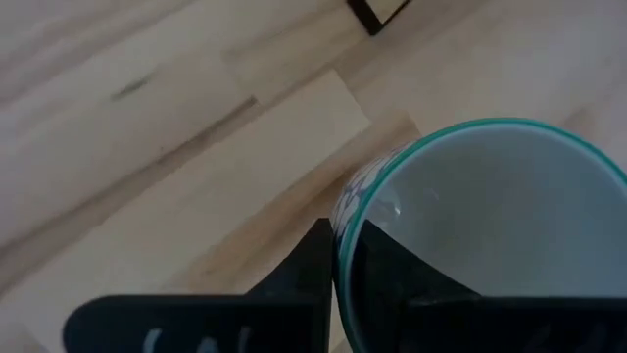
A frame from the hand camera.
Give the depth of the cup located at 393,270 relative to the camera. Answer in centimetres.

6.9 cm

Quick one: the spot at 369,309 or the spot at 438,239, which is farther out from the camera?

the spot at 438,239

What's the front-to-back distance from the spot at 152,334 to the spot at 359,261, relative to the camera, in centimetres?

5.0 cm

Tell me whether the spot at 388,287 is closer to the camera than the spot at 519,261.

yes

